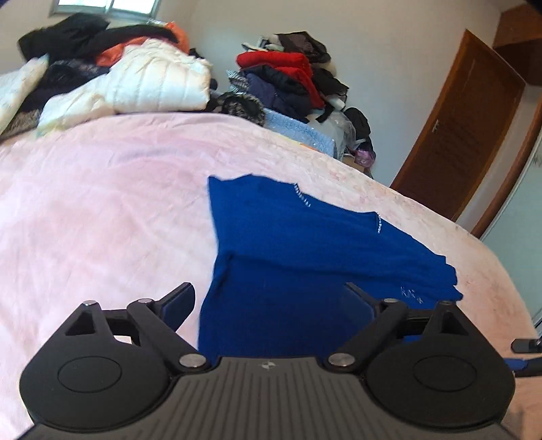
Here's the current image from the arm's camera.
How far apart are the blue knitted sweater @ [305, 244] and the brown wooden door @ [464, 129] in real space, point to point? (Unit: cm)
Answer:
249.6 cm
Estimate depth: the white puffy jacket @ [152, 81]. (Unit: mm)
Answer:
519 mm
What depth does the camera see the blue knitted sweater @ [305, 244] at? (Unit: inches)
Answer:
13.0 in
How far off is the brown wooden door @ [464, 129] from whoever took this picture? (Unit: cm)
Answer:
174.4 cm
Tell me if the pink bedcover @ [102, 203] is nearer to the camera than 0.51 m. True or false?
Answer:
true
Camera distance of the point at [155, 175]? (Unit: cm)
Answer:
35.3 cm
